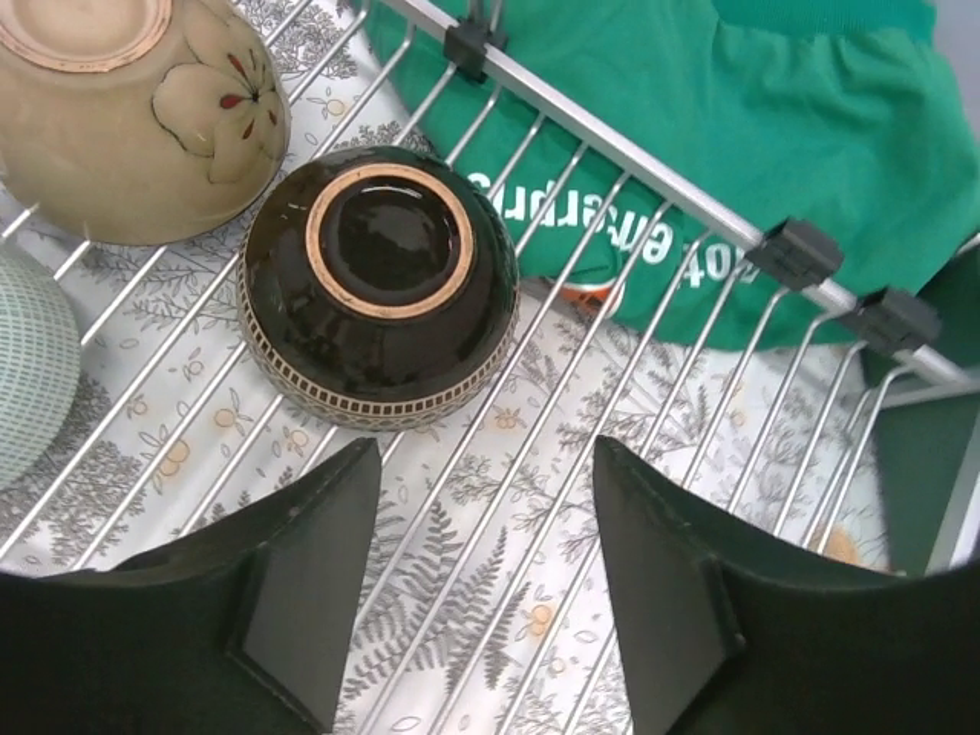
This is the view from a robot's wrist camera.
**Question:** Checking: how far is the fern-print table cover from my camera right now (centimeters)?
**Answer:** 26.7

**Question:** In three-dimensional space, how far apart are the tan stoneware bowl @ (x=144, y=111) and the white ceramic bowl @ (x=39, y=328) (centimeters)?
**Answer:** 8.2

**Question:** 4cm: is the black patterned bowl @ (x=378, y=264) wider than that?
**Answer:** yes

